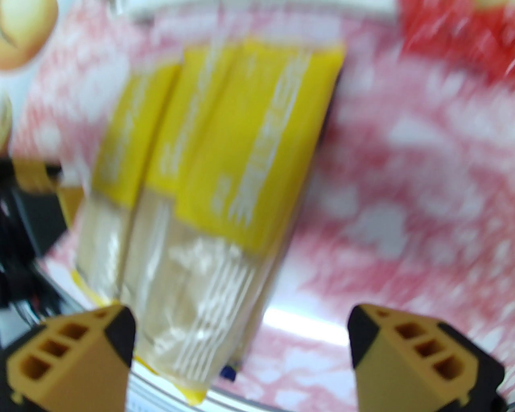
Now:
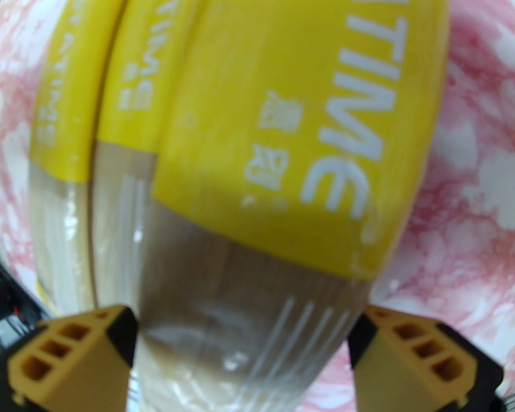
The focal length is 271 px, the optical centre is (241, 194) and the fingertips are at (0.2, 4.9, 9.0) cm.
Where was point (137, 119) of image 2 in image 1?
[168, 178]
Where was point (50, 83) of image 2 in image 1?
[114, 141]
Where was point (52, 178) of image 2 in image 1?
[108, 201]
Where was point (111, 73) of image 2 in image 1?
[155, 146]
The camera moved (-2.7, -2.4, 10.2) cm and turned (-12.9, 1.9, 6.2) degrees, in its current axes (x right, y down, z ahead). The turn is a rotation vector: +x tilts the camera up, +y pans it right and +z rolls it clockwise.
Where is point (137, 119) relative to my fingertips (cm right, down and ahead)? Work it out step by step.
In image 1: (168, 178)
Lens distortion: too large to triangulate
Estimated depth ≈ 9.6 cm
Right of the camera ≈ -4.0 cm
Down from the camera ≈ -2.9 cm
Offset = (right, down, depth) − fingertips = (-4.0, -2.9, 9.6) − (0.2, 4.9, 9.0) = (-4.2, -7.8, 0.6) cm
Between the fingers? no
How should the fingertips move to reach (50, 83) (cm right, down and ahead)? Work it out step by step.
In image 1: (114, 141)
Lens distortion: too large to triangulate
Estimated depth ≈ 11.5 cm
Right of the camera ≈ -11.3 cm
Down from the camera ≈ -6.6 cm
Offset = (right, down, depth) − fingertips = (-11.3, -6.6, 11.5) − (0.2, 4.9, 9.0) = (-11.5, -11.5, 2.5) cm
Between the fingers? no
